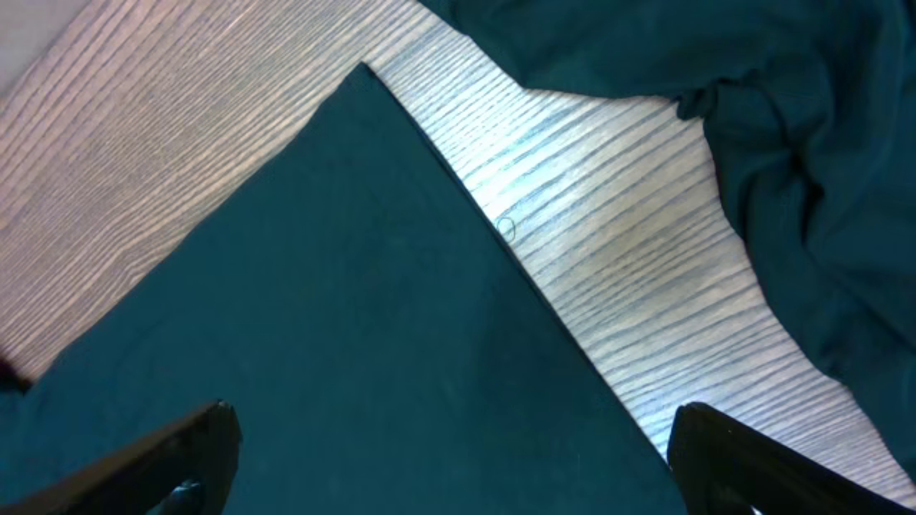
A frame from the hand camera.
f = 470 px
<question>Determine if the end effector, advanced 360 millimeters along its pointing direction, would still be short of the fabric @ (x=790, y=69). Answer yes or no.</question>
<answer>No.</answer>
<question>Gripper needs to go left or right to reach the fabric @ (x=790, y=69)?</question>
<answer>right</answer>
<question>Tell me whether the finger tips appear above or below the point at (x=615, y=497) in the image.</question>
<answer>Above.</answer>
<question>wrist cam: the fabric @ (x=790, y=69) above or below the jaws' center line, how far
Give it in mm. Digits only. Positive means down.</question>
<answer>-61</answer>
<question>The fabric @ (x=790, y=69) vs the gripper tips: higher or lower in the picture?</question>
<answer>Higher.</answer>
